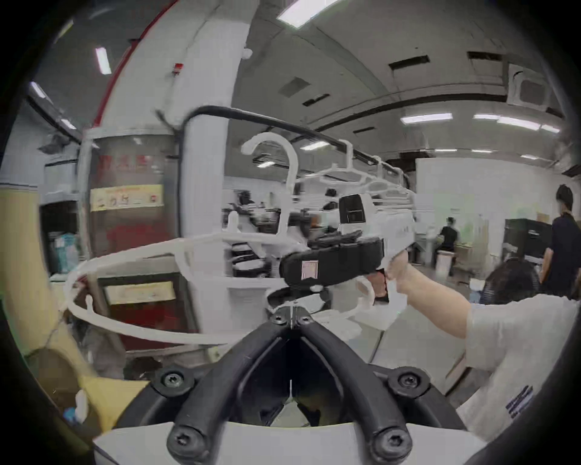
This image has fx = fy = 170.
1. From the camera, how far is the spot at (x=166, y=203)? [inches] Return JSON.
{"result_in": 31.1}
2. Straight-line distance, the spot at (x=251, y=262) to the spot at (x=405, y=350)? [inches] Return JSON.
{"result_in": 97.9}
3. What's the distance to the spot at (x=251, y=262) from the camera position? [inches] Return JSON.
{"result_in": 111.1}
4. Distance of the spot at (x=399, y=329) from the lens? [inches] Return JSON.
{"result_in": 54.8}
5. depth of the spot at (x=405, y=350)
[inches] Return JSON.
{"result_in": 42.8}
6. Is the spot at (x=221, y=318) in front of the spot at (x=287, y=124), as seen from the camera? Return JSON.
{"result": false}
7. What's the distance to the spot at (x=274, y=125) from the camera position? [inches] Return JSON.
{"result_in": 14.6}
